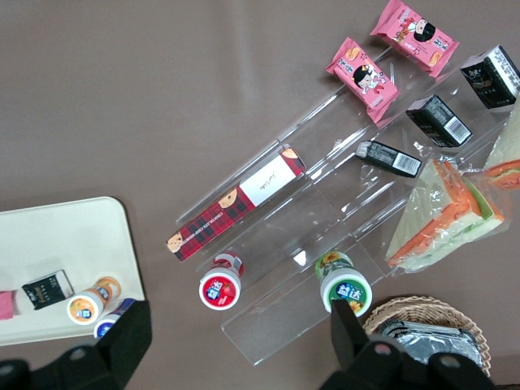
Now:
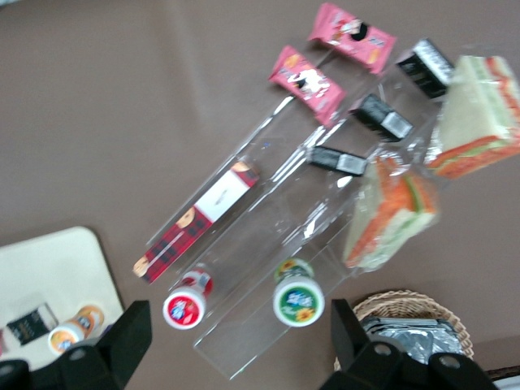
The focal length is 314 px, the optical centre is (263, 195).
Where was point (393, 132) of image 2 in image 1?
[454, 137]
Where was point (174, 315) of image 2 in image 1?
[209, 295]
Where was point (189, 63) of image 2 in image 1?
[243, 43]
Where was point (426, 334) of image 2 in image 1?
[444, 342]
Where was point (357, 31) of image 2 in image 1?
[421, 31]
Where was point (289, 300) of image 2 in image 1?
[340, 291]
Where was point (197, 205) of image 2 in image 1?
[240, 187]
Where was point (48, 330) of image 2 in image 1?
[64, 296]
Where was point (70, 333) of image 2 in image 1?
[90, 302]
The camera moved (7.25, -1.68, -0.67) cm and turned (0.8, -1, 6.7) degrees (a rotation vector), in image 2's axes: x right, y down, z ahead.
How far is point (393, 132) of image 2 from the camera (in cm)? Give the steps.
Match in image 1: (454, 137)
Lens distortion: small
Corrected for the turn = (454, 137) rotated by (-0.8, 1, -6.7) degrees = (453, 119)
Shift in x = 453 - 393 = 60 px
Pixels from centre = 453 - 263 = 190 px
Depth = (focal length * move right - pixels from centre * move ahead) / shift = (314 * 7.25 - 190 * (-0.67)) / 60 = (2276.5 - (-127.3)) / 60 = 2403.8 / 60 = 40.1 cm
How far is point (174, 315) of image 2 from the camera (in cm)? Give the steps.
Match in image 1: (209, 295)
Lens distortion: small
Corrected for the turn = (209, 295) rotated by (-0.8, 1, -6.7) degrees = (227, 305)
Shift in x = 227 - 174 = 53 px
Pixels from centre = 227 - 263 = -36 px
Depth = (focal length * move right - pixels from centre * move ahead) / shift = (314 * 7.25 - (-36) * (-0.67)) / 53 = (2276.5 - 24.12) / 53 = 2252.38 / 53 = 42.5 cm
